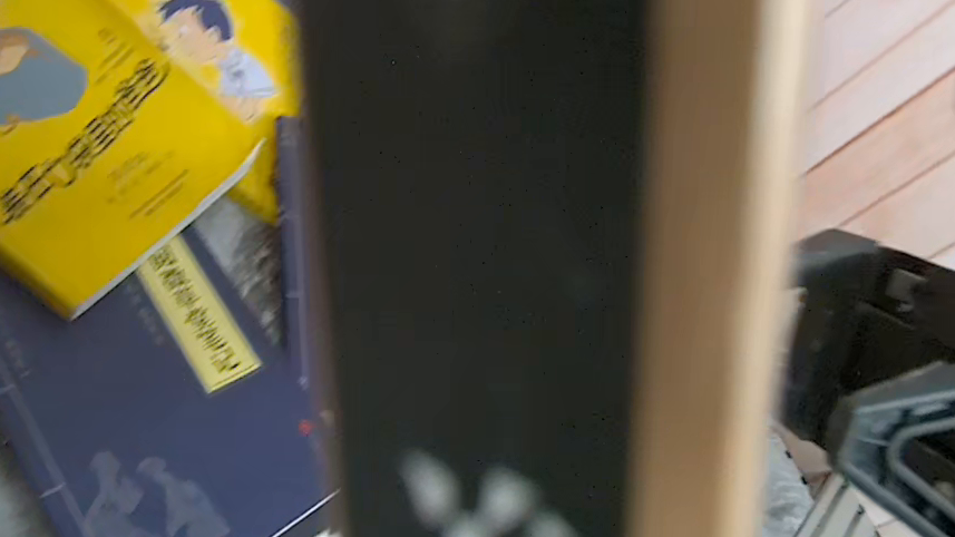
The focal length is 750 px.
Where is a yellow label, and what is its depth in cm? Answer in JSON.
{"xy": [204, 328], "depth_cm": 40.7}
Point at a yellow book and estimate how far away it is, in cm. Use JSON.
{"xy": [107, 147], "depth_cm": 40.6}
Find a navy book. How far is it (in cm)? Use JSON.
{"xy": [145, 402], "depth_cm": 36.7}
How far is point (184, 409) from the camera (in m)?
0.375
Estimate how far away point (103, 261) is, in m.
0.381
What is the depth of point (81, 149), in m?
0.399
